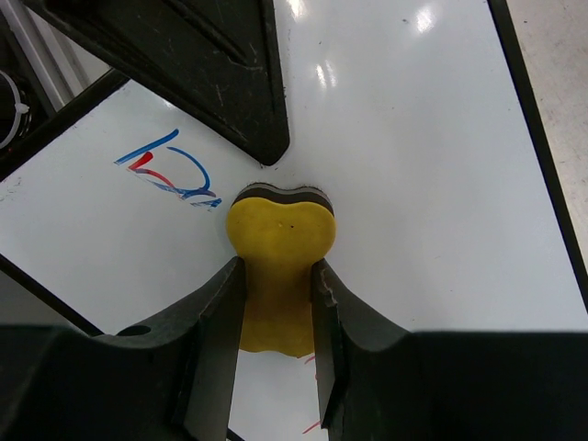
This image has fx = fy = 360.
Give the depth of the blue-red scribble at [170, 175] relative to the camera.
13.5 cm
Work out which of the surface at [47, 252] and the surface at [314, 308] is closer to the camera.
The surface at [314, 308]
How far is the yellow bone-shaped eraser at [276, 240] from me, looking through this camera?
13.1 cm
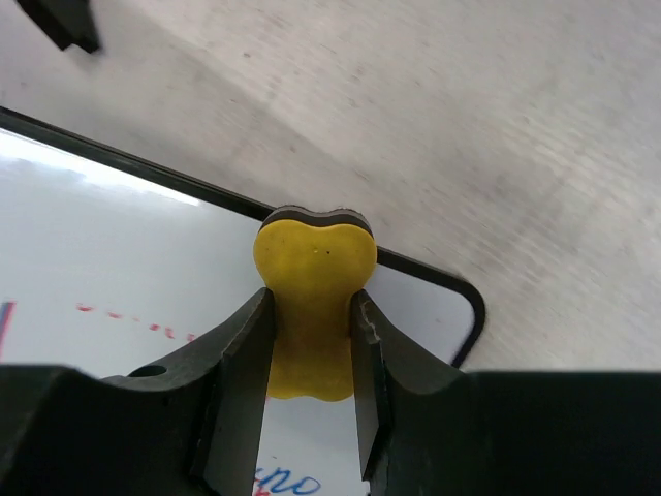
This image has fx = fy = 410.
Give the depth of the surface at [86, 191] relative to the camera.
13.1 cm
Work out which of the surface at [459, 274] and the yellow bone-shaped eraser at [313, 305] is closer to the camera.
The yellow bone-shaped eraser at [313, 305]
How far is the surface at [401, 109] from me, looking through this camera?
17.4 cm
